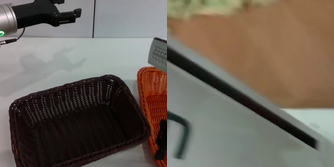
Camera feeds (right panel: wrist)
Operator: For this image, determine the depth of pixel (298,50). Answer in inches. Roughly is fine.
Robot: about 17 in
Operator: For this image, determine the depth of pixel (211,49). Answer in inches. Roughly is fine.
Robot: about 20 in
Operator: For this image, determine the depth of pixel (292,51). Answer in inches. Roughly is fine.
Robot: about 17 in
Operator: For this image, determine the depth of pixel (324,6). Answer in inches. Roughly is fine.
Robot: about 17 in
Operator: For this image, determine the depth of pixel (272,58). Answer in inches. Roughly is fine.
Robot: about 17 in
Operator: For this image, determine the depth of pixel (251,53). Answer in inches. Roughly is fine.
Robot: about 18 in
